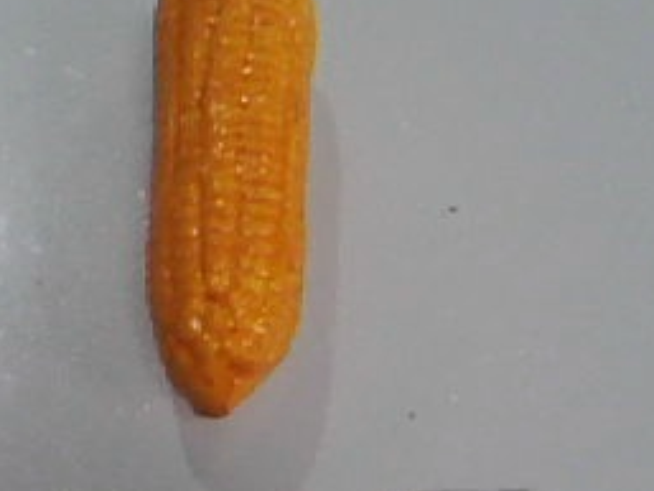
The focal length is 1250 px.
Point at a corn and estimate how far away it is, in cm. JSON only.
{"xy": [235, 3], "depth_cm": 32.4}
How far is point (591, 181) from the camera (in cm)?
34.8
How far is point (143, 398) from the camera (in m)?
0.316
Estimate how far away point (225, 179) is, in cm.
30.3
